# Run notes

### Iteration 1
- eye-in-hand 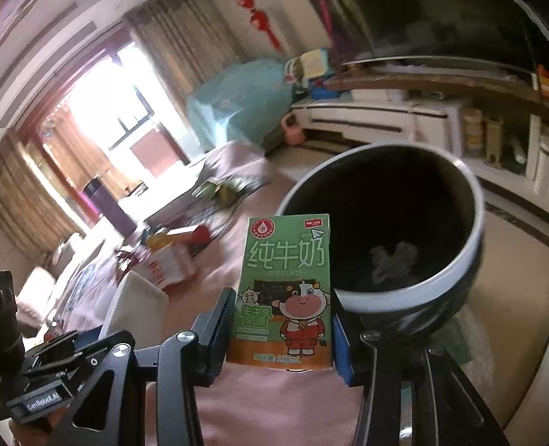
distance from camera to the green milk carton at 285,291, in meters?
The depth is 0.103m.

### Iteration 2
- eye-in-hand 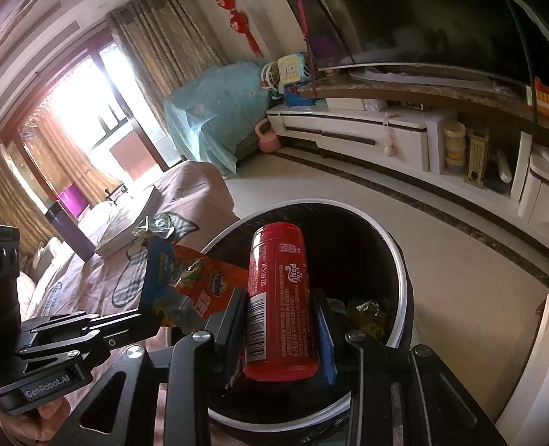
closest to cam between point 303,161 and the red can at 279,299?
Closer: the red can at 279,299
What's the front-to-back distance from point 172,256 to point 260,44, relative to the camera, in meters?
Point 260,44 is farther by 1.212m.
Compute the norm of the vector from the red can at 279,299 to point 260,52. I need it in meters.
Roughly 1.930m in a straight line.
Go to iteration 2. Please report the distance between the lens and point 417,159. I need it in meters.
Roughly 0.733m.
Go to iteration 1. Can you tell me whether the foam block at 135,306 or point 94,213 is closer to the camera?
The foam block at 135,306, by the look of it.
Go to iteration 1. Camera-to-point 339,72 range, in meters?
It's 1.113m away.
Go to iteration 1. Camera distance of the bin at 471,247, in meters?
0.106m from the camera.
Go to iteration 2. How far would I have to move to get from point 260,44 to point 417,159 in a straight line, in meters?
The distance is about 1.458m.
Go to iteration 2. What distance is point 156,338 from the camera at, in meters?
It's 0.189m away.
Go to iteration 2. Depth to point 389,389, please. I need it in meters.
I'd say 0.047m.
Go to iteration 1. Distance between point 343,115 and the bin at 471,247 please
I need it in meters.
1.243m
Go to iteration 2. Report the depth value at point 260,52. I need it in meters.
Estimated at 1.431m.
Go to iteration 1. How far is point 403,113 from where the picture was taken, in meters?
Its depth is about 0.790m.
